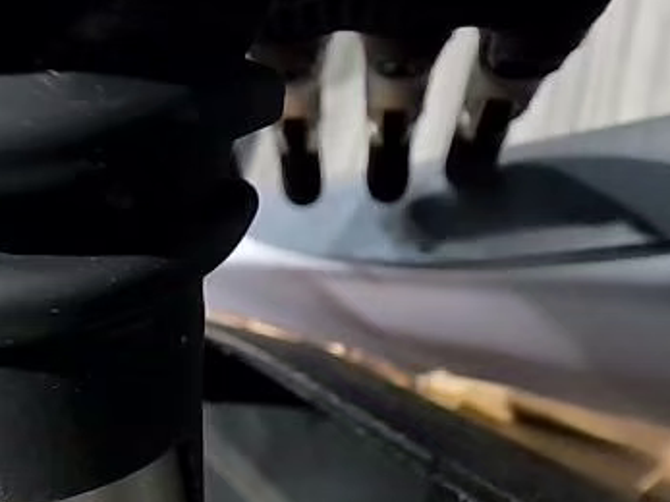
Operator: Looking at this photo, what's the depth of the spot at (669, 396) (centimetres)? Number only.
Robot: 11.3
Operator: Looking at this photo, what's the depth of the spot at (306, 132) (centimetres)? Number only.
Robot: 17.4
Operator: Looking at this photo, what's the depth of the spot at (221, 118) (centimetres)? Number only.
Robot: 6.9
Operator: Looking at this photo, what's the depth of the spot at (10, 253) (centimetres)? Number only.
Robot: 6.0
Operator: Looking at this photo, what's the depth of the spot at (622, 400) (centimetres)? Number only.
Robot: 11.7
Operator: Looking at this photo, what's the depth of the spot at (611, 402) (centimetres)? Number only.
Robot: 11.8
